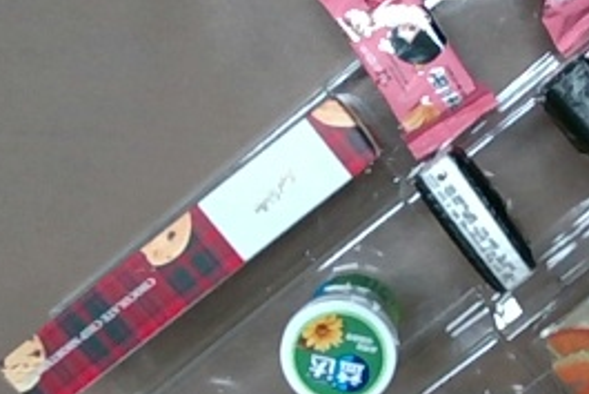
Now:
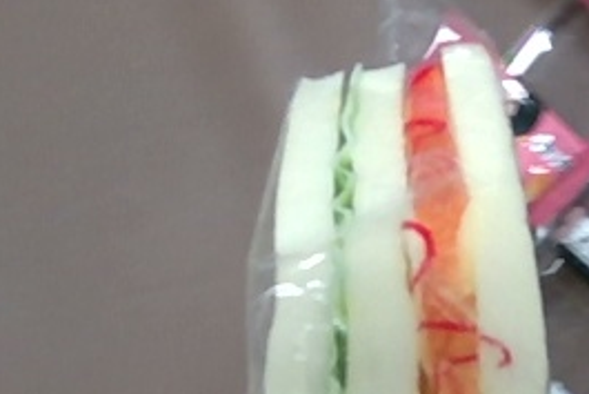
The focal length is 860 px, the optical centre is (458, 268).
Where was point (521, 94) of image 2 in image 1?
[426, 23]
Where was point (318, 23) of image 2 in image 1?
out of view
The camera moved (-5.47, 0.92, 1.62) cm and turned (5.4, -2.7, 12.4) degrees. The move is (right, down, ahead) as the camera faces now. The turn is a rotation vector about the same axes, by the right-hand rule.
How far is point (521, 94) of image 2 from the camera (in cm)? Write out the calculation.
Match in image 1: (426, 23)
Lens distortion: small
Corrected for the turn = (426, 23) rotated by (-5.4, 2.7, -12.4) degrees = (424, 116)
Shift in x = 424 − 521 = -97 px
Pixels from centre = 424 − 458 = -34 px
Depth = (focal length × move right − pixels from centre × move ahead) ÷ shift = (860 × (-5.47) − (-34) × 1.62) ÷ (-97) = (-4704.2 − (-55.08)) ÷ (-97) = -4649.12 ÷ (-97) = 47.9 cm
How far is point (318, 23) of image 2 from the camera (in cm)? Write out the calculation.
Match in image 1: out of view, so can't triangulate
Depth by eye ≈ 53.9 cm
